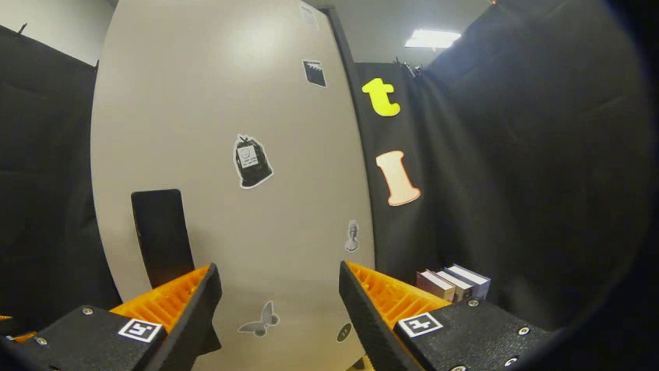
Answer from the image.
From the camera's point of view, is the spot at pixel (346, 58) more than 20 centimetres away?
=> Yes.
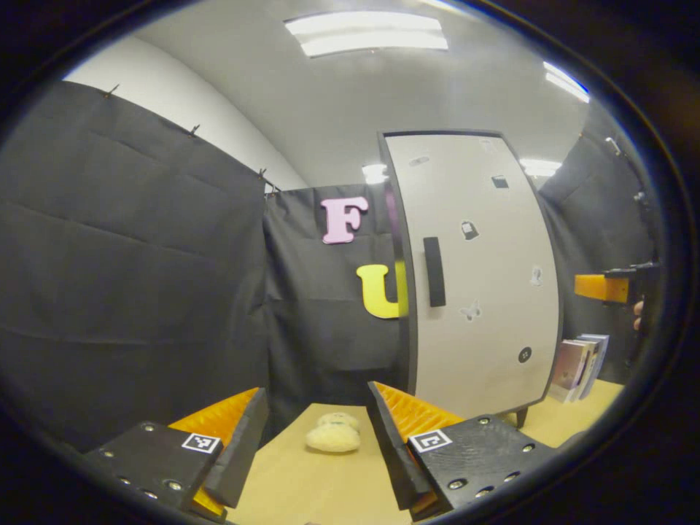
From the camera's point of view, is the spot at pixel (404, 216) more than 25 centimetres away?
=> Yes.
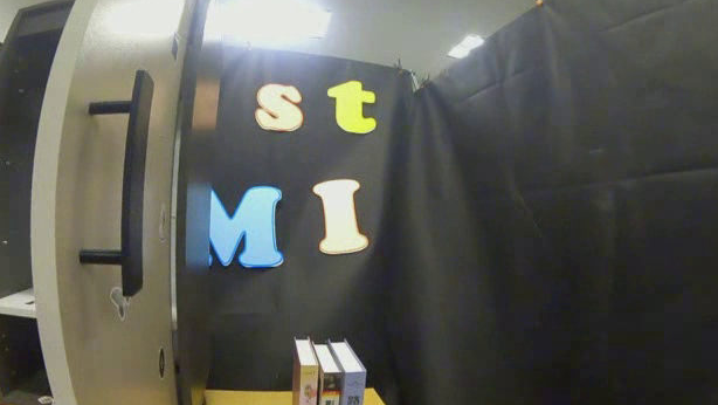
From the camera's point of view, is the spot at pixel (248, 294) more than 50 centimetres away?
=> Yes.
